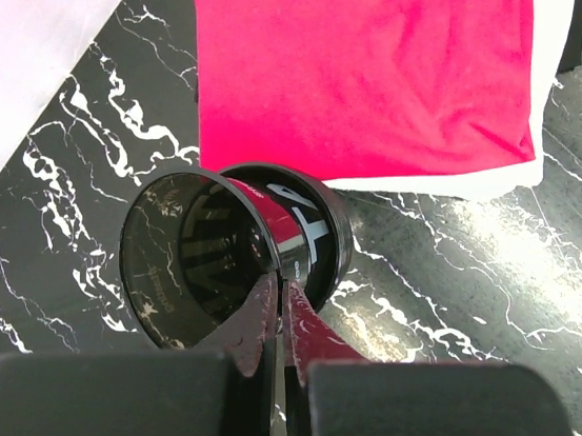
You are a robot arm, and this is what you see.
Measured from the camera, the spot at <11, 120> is 379 mm away.
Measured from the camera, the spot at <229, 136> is 293 mm away.
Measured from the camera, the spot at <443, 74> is 262 mm away.
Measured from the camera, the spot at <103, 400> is 31 mm away.
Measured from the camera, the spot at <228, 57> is 292 mm away.
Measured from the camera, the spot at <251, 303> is 113 mm away.
